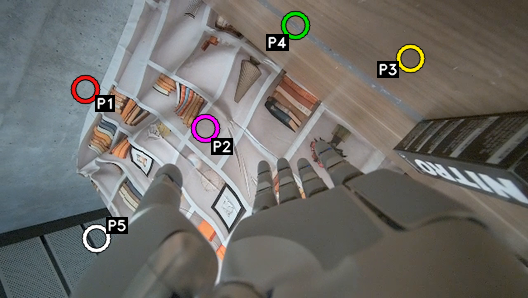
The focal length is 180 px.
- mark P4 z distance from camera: 0.27 metres
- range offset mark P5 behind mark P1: 0.47 metres
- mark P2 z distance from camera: 0.63 metres
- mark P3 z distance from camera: 0.16 metres
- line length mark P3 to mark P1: 1.22 metres
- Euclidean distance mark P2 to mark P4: 0.44 metres
